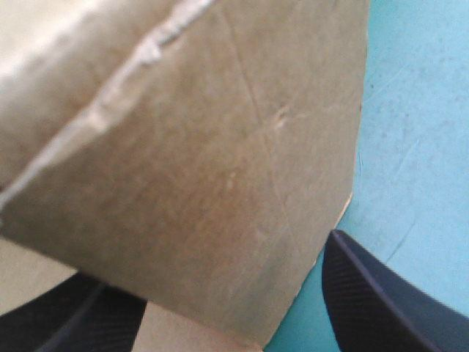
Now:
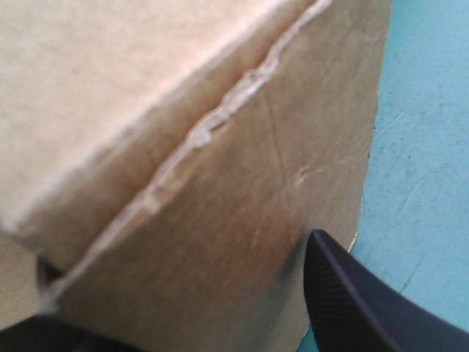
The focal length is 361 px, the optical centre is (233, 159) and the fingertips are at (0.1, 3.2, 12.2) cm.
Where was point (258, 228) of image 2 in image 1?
[234, 170]
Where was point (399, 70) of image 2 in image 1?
[399, 23]
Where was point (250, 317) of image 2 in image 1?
[232, 265]
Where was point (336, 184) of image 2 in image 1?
[323, 134]
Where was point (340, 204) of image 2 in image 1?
[329, 158]
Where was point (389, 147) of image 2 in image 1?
[387, 106]
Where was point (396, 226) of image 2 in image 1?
[392, 186]
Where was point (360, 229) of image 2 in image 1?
[355, 190]
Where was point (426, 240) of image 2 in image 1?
[422, 199]
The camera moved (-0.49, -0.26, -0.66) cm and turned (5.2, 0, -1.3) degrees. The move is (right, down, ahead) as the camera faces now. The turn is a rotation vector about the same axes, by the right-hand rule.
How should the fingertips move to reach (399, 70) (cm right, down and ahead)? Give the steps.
In image 1: (399, 23)
Lens distortion: small
Without the rotation = (399, 23) rotated by (-5.2, 0, 1.3) degrees = (397, 63)
Shift in y = 63 − 70 = -7 px, too small to triangulate
Estimated depth ≈ 27.7 cm
Right of the camera = (x − centre x) × depth / focal length = (399 − 233) × 27.7 / 361 = 12.7 cm
Down from the camera = (y − centre y) × depth / focal length = (70 − 159) × 27.7 / 361 = -6.8 cm
Offset = (right, down, depth) − fingertips = (12.7, -6.8, 27.7) − (0.1, 3.2, 12.2) = (12.6, -10.0, 15.5) cm
If I closed now, would that point be between the fingertips? no
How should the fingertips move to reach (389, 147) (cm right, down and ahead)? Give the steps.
In image 1: (387, 106)
Lens distortion: small
Without the rotation = (387, 106) rotated by (-5.2, 0, 1.3) degrees = (386, 143)
Shift in y = 143 − 147 = -4 px, too small to triangulate
Estimated depth ≈ 24.8 cm
Right of the camera = (x − centre x) × depth / focal length = (389 − 233) × 24.8 / 361 = 10.7 cm
Down from the camera = (y − centre y) × depth / focal length = (147 − 159) × 24.8 / 361 = -0.8 cm
Offset = (right, down, depth) − fingertips = (10.7, -0.8, 24.8) − (0.1, 3.2, 12.2) = (10.6, -4.0, 12.6) cm
If I closed now, would that point be between the fingertips? no
